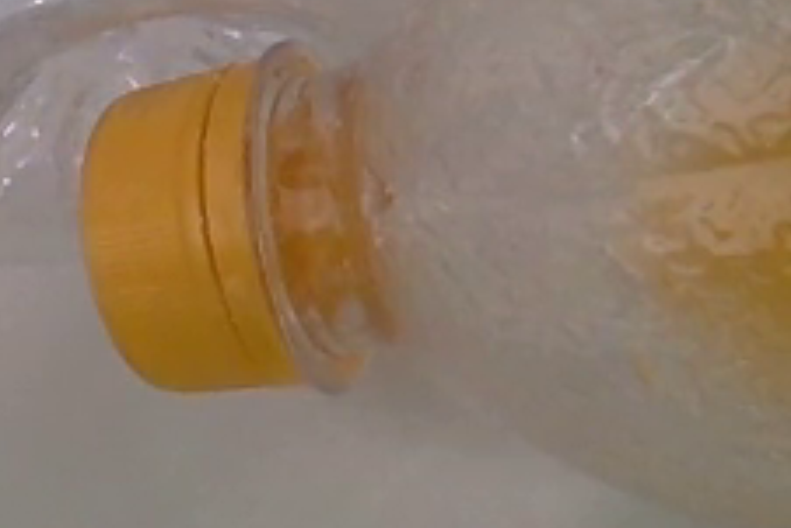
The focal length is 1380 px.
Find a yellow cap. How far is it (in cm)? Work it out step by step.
Location: (183, 291)
Edge pixels: (160, 88), (205, 389)
Span in the image = √((205 − 160)² + (389 − 88)²) = 304 px
Actual span ≈ 2.7 cm
Depth = focal length × actual span / span in the image = 1380 × 2.7 / 304 = 12.3 cm
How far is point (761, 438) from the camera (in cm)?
8.6
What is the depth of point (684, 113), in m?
0.09
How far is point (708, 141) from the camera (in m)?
0.09
